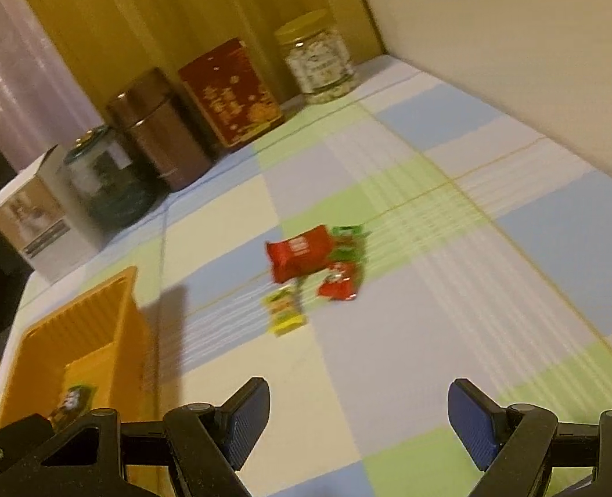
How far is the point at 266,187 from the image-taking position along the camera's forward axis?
56.1 cm

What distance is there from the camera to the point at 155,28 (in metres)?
0.633

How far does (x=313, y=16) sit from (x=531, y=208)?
1.593 ft

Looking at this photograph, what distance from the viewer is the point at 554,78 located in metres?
0.331

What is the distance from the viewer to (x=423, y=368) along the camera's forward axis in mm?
278

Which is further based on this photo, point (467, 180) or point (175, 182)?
point (175, 182)

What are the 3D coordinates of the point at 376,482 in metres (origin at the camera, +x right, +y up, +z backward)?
(0.040, -0.142, -0.235)

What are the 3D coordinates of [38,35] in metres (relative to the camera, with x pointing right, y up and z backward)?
(-0.980, 0.772, -1.204)

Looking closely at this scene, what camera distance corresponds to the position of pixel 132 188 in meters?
0.675

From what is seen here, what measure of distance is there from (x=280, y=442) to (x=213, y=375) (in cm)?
10.4

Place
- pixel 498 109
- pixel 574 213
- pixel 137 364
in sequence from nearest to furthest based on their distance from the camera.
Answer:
pixel 574 213 < pixel 137 364 < pixel 498 109

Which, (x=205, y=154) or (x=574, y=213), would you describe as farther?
(x=205, y=154)

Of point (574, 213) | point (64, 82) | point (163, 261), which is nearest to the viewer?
point (574, 213)

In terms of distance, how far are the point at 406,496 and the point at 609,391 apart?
139 millimetres

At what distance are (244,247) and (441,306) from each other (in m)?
0.249

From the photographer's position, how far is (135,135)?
64.5 centimetres

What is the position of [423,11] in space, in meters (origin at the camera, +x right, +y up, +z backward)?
(0.149, 0.325, -0.513)

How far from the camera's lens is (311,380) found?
31.6cm

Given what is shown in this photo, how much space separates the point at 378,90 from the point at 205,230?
0.333 meters

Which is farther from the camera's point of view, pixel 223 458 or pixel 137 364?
pixel 137 364

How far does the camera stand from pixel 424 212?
1.284ft

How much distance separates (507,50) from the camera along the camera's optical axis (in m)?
0.382

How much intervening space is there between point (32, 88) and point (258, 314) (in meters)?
1.503
